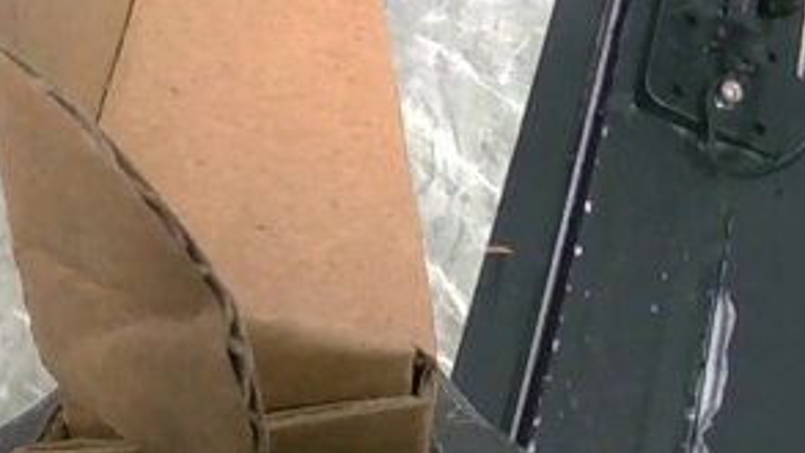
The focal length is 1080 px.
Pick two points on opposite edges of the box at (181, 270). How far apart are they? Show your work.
Real span ≈ 3.2 cm
Edges: (22, 289), (421, 242)
Apparent span = √((421 − 22)² + (289 − 242)²) = 402 px
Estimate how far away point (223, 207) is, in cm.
8.8
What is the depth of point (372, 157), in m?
0.098
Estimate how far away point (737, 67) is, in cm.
46.7
